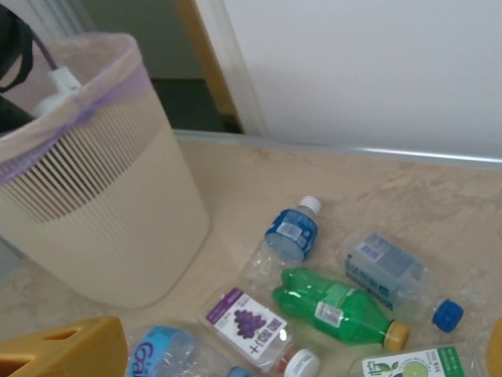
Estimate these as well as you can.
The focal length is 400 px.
- If something is placed just left of the blue cap @ x=446, y=313 in the picture, is it on the side of the blue cap @ x=446, y=313 that faces the green bottle @ x=335, y=307?
A) yes B) no
- A) yes
- In this photo, which edge of the blue cap @ x=446, y=313 faces toward the green bottle @ x=335, y=307: right or left?
A) right B) left
- B) left
